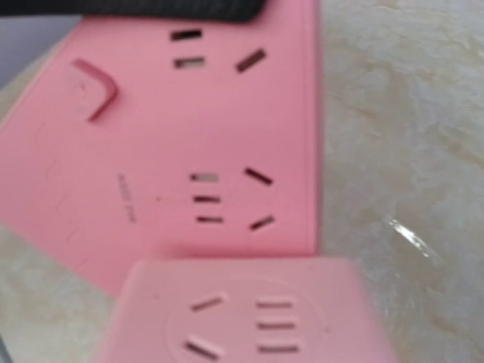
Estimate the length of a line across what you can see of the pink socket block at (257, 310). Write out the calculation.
Physical span ≈ 5.4 cm
Edges: (115, 310), (373, 310)
Apparent span = 373 − 115 = 258 px
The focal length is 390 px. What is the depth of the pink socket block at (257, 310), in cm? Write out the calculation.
Depth = focal length × physical span / apparent span = 390 × 5.4 / 258 = 8.2 cm
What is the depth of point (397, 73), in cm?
33.5
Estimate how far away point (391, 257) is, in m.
0.255
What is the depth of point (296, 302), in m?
0.078
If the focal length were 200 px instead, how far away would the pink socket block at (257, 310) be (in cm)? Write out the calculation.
Depth = focal length × physical span / apparent span = 200 × 5.4 / 258 = 4.2 cm
